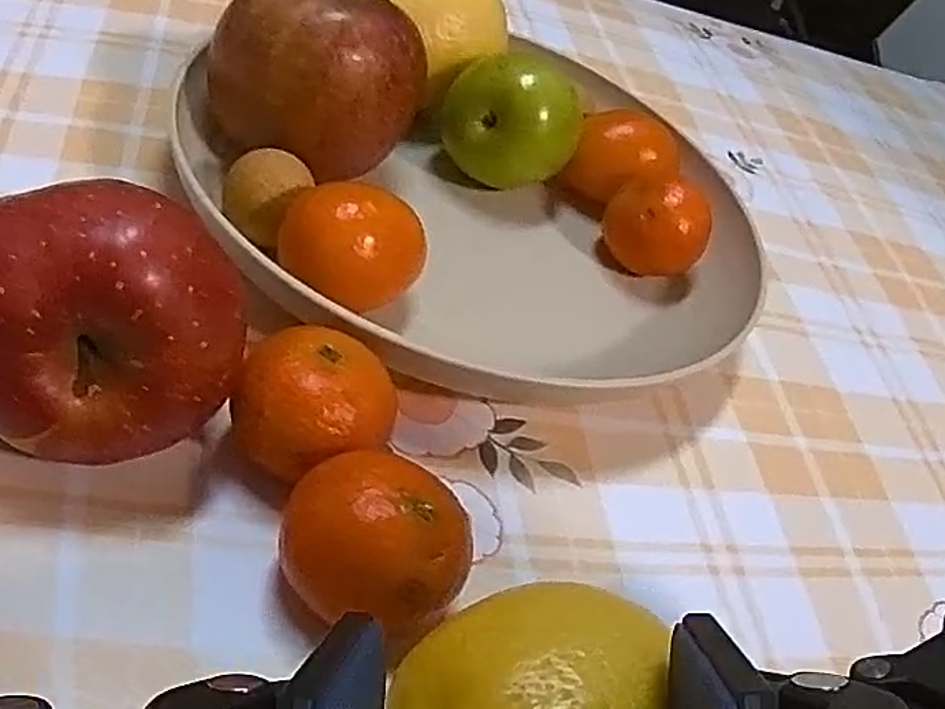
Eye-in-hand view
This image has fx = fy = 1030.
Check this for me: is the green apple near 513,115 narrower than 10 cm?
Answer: Yep
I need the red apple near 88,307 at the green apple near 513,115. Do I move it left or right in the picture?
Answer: Right
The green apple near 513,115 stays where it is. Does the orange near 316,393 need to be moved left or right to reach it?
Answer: Right
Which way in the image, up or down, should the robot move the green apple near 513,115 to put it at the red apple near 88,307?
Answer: Down
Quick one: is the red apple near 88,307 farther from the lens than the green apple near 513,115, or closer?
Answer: Closer
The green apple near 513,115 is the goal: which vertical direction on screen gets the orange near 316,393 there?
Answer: Up
